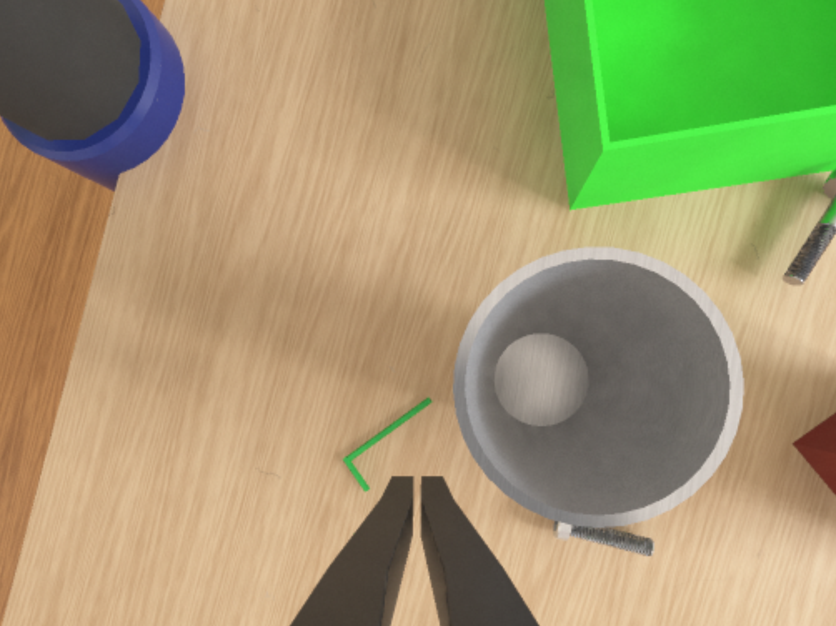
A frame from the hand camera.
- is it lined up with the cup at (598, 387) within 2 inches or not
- No
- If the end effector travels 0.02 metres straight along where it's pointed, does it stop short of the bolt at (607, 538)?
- Yes
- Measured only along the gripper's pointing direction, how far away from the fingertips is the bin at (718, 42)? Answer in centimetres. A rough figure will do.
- 6 centimetres along the approach axis.
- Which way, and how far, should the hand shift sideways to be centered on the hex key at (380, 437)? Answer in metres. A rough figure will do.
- It's 0.02 metres left.
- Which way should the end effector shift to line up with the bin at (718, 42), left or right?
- It's right for the bin at (718, 42).
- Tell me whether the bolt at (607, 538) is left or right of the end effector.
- Right, I think.
